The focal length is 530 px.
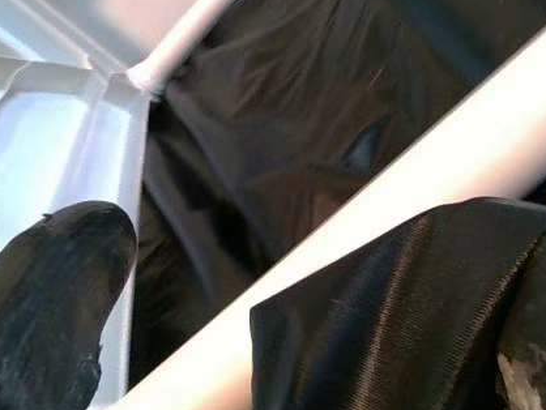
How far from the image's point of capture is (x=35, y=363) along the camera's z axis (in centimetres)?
6.4

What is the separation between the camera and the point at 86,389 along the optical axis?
0.265 feet

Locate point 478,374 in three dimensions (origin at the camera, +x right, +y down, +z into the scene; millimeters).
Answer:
(32, 26, 87)

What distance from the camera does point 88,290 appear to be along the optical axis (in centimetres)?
7.8

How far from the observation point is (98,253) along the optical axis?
0.270ft

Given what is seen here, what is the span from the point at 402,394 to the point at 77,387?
0.167 feet

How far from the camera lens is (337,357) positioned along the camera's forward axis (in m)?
0.098

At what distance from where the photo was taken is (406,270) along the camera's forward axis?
101mm

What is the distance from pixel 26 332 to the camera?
0.062 m

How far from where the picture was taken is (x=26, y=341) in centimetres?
6.2

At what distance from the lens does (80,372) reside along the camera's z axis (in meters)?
0.078

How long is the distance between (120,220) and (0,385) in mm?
41

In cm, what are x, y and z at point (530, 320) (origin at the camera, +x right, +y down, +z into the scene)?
(3.8, 1.7, 8.1)

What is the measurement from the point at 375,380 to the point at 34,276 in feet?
0.192

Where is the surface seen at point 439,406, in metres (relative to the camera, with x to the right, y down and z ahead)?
(0.025, 0.031, 0.085)
